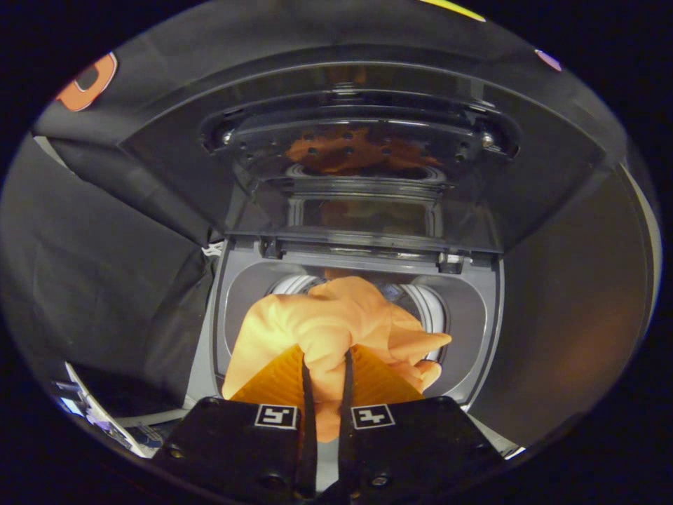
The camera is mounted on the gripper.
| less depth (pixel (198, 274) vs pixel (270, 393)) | pixel (270, 393) |
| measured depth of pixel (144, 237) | 63.3 cm |
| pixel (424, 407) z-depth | 6.3 cm |
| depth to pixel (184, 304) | 97.7 cm |
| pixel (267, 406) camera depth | 6.6 cm |
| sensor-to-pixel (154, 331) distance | 79.2 cm |
